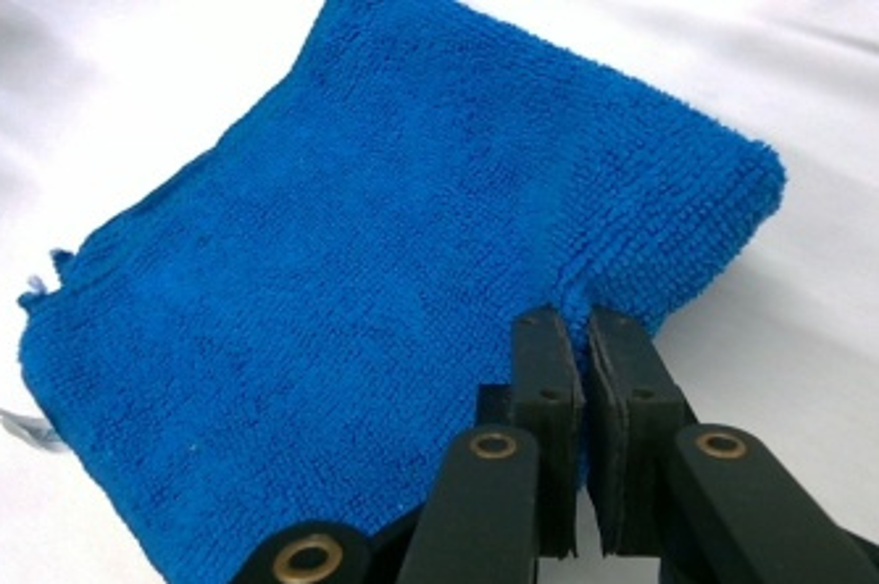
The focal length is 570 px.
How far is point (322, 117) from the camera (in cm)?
16.7
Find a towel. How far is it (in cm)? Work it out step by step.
Pixel: (456, 182)
Opposite edges: (86, 465), (615, 74)
Apparent span = √((615 - 86)² + (465 - 74)²) = 658 px
Physical span ≈ 14.6 cm
Distance from the camera = focal length × physical span / apparent span = 570 × 14.6 / 658 = 12.6 cm
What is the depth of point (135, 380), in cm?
13.9
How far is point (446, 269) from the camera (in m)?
0.12
